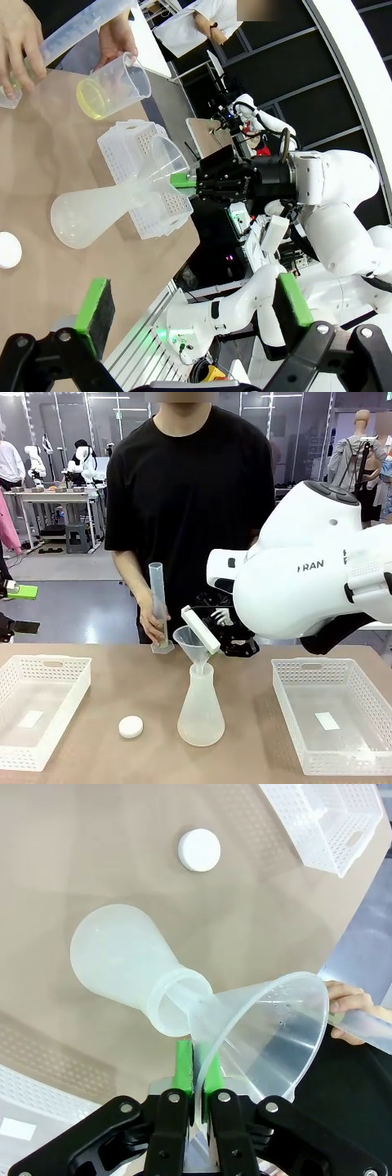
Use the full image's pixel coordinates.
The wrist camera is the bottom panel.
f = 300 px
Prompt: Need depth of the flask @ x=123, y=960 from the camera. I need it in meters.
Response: About 0.235 meters.

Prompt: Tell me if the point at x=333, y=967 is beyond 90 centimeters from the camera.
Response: Yes.

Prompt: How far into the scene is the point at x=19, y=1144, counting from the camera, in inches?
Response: About 13.2 inches.

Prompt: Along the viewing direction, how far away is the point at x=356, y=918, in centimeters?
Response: About 213.2 centimeters.

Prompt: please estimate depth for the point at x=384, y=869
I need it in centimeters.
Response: About 218.6 centimeters.

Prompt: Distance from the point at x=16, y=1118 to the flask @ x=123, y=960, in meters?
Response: About 0.290 meters.

